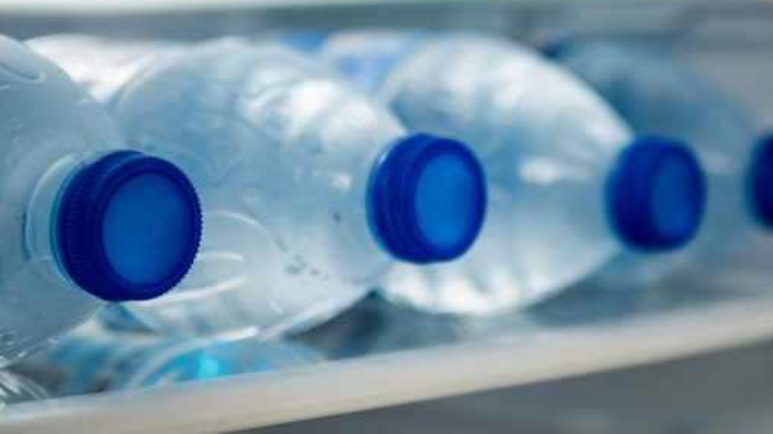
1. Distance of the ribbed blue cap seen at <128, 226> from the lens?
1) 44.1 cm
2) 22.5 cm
1) 44.1 cm
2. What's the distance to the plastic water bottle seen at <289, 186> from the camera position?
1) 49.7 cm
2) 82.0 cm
1) 49.7 cm
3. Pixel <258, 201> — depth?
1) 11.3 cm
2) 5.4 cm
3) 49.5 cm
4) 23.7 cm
3) 49.5 cm
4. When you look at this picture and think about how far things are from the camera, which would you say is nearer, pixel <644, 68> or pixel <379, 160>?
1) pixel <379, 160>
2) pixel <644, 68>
1) pixel <379, 160>
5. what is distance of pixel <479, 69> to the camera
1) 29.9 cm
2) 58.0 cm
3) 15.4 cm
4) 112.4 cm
2) 58.0 cm
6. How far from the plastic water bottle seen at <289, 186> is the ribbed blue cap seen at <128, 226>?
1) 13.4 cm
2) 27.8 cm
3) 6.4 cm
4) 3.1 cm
3) 6.4 cm
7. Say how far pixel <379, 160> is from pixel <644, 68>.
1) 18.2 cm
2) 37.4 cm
1) 18.2 cm
